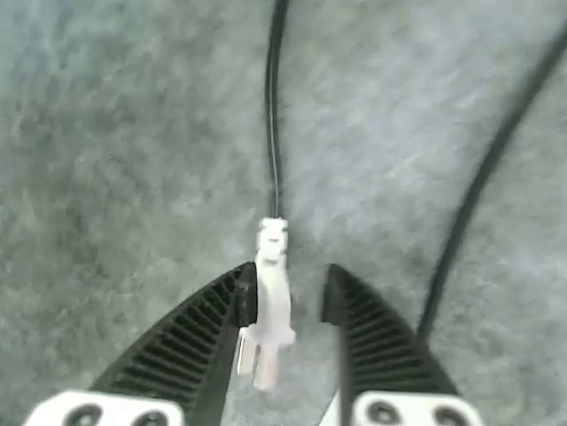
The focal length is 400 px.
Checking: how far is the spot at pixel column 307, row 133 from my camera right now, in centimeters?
13.1
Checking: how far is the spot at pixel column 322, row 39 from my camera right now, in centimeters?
12.6
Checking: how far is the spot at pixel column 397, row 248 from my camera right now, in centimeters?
14.0
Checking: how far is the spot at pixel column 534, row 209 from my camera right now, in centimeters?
13.8
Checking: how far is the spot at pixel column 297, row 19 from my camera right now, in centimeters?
12.4
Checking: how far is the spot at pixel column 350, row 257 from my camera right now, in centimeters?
14.0
